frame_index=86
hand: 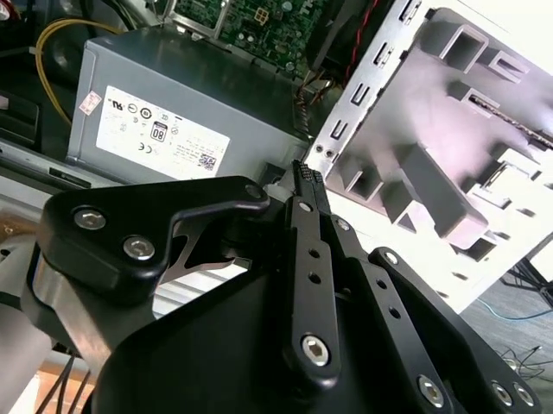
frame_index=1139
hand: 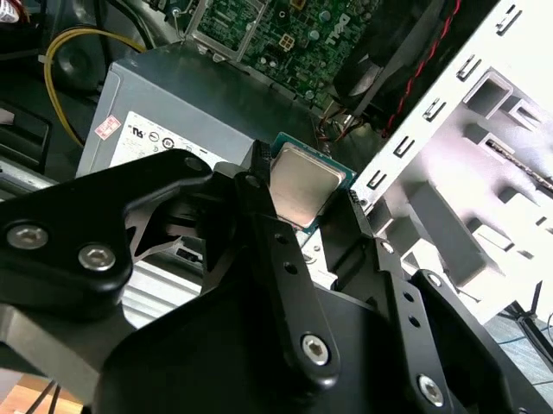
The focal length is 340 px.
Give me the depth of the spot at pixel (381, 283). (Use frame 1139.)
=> 0.10 m
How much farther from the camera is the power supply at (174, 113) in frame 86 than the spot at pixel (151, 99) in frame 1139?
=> 0.03 m
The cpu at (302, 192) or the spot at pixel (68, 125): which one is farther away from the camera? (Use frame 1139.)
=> the spot at pixel (68, 125)
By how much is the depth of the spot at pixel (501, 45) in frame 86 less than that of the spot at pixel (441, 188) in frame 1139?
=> 0.05 m
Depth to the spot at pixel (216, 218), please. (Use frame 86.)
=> 0.10 m
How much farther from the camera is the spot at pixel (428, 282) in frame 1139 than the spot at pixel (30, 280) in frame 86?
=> 0.03 m
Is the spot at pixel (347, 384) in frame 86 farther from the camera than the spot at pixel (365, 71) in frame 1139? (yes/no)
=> no
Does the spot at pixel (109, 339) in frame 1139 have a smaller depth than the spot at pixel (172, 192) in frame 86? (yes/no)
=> yes
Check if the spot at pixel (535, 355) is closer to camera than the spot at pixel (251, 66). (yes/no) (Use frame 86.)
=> no
